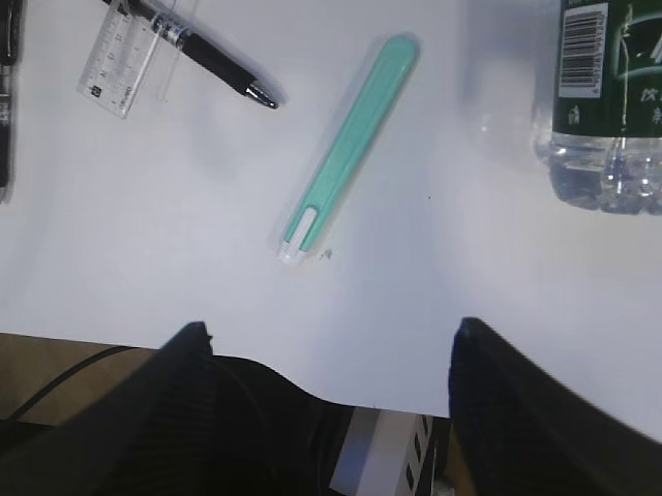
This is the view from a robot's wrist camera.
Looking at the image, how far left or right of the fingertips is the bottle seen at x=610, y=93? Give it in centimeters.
9.9 cm to the right
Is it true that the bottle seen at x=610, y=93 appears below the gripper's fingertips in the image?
no
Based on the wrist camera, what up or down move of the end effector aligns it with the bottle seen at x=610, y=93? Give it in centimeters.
4.3 cm up
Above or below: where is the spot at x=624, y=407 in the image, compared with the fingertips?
below
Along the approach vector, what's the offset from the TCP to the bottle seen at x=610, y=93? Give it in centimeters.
7.7 cm
